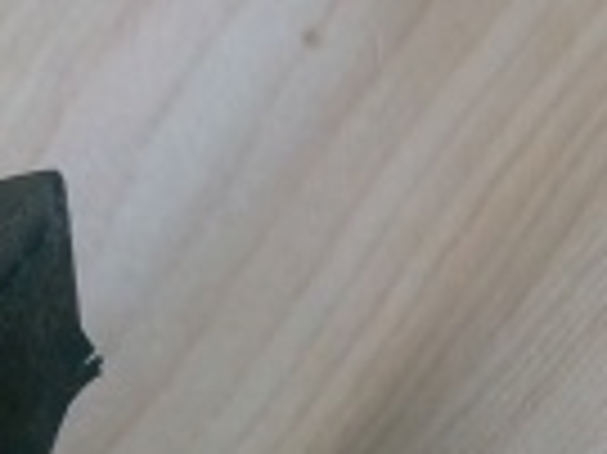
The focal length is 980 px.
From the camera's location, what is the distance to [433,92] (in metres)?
0.18

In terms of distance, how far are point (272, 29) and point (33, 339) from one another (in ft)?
0.35

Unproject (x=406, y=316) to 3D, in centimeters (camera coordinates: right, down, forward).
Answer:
(1.8, 1.5, 16.5)

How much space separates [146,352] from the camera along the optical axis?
0.16 metres

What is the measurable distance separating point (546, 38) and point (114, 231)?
0.297 ft

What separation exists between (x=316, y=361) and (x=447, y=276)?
2.7 cm

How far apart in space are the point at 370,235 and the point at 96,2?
0.07 m

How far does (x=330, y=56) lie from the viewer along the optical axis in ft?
0.61

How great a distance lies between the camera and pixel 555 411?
16.0 cm

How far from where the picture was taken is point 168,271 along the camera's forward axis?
16.7 centimetres

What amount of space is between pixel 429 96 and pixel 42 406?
0.11 metres

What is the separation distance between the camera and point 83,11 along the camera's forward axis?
0.614 ft

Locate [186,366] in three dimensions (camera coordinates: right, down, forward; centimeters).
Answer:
(-1.9, 2.3, 16.1)

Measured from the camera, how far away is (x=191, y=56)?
18.4cm

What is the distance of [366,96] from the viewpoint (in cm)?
18.2

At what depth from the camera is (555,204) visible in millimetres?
175

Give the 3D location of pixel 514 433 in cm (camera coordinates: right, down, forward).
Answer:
(3.5, 3.4, 15.8)

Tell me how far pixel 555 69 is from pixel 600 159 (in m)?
0.02
